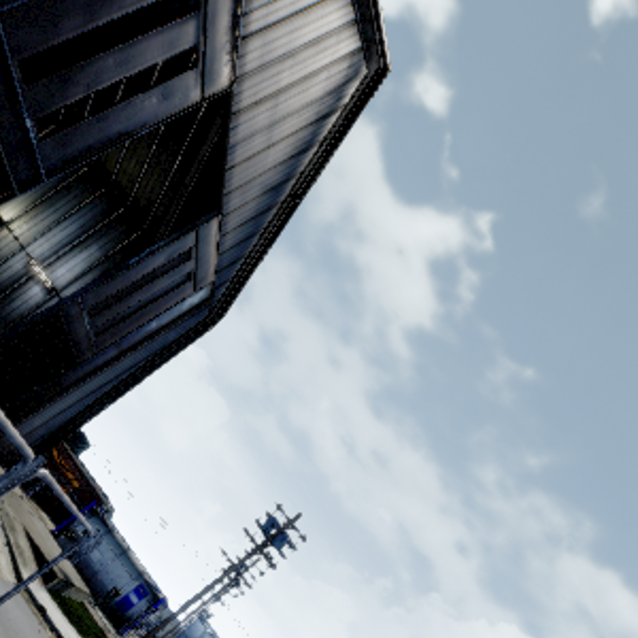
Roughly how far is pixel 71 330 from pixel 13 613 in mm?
9945

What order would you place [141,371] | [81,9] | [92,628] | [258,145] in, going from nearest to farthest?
[81,9] < [258,145] < [92,628] < [141,371]

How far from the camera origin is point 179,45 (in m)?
15.3

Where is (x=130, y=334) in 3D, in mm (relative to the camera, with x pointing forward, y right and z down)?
(25800, -7299, 657)

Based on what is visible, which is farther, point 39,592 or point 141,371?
point 141,371

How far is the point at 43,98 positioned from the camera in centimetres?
1374

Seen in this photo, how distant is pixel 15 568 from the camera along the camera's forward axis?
17101 millimetres

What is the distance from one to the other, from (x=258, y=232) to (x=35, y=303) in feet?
37.8

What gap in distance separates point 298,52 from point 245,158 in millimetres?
3759

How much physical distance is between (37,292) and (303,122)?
15771mm

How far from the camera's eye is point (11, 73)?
41.7 feet

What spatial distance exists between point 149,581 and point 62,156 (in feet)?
93.3

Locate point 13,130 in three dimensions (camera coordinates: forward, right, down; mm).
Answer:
(13822, -6230, -3780)

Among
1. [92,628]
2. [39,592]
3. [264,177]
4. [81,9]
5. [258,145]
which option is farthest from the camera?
[92,628]

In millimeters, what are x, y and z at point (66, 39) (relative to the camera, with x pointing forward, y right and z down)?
(13040, -4803, -5240)

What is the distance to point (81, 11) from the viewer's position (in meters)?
12.8

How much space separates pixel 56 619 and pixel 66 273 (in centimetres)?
1737

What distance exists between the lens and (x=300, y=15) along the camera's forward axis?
17.8 m

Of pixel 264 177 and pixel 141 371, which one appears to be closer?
pixel 264 177

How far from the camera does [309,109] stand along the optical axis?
71.7 ft

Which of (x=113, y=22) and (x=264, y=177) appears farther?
(x=264, y=177)

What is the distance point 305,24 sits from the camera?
18.3m

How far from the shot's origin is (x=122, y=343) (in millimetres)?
25886
